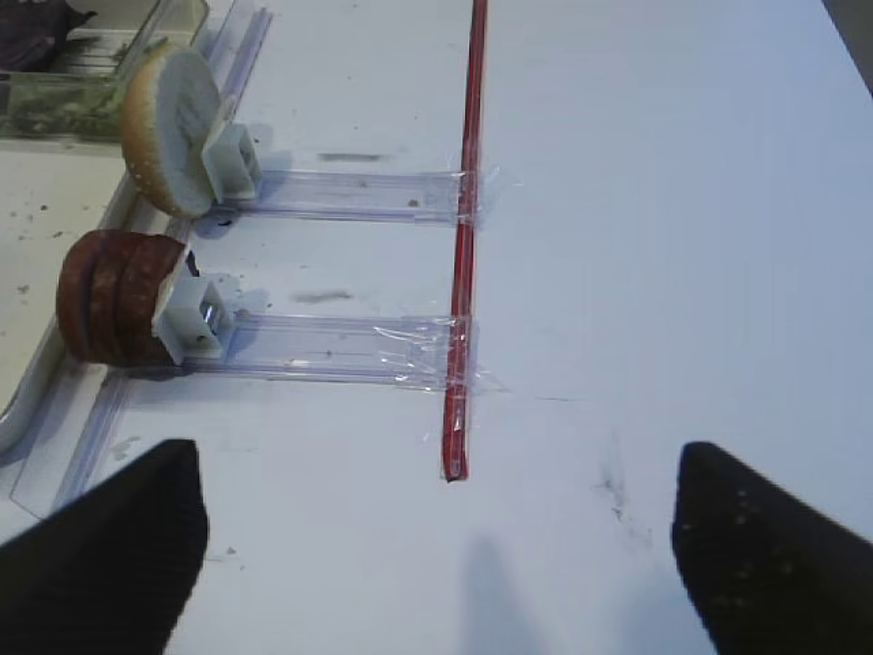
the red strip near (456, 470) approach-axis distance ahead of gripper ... 15.3 cm
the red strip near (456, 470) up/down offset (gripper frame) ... down by 10.5 cm
